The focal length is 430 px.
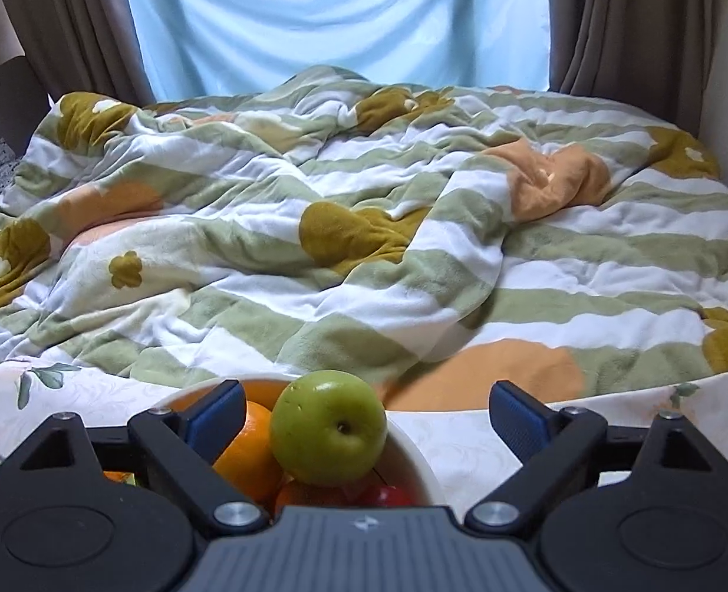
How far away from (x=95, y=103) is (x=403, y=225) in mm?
815

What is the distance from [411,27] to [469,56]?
0.193 meters

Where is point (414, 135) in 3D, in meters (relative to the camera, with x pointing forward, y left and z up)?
(0.822, -0.100, 0.314)

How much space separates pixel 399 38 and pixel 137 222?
0.911 metres

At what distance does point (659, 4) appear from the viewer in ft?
2.406

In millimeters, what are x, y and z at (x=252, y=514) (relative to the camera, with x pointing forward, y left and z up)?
(58, 17, -33)

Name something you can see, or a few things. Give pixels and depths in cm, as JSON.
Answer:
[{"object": "bowl", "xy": [420, 477], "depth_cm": 18.5}]

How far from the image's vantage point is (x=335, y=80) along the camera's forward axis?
3.305 feet

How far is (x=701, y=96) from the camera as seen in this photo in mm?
799

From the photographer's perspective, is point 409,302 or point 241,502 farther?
point 409,302

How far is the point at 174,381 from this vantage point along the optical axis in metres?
0.483

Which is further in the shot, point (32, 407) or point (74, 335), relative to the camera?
point (74, 335)

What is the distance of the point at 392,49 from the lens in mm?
1154

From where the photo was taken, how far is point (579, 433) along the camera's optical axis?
8.1 centimetres

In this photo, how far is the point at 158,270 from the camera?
617 mm

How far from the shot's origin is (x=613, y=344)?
0.408m

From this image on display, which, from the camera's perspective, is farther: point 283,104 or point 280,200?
point 283,104

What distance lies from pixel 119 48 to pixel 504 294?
1312 millimetres
